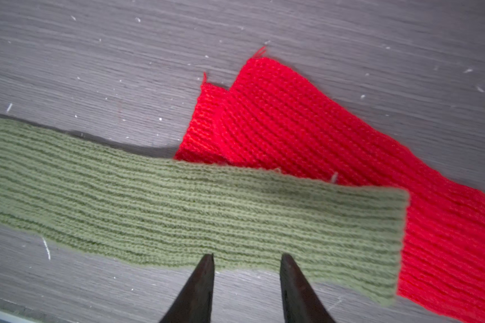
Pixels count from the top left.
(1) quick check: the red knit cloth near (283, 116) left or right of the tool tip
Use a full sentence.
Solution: The red knit cloth near (283, 116) is positioned to the gripper's right.
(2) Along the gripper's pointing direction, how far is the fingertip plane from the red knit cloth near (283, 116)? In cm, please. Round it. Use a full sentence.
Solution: The approach depth from the fingertips to the red knit cloth near (283, 116) is about 9 cm.
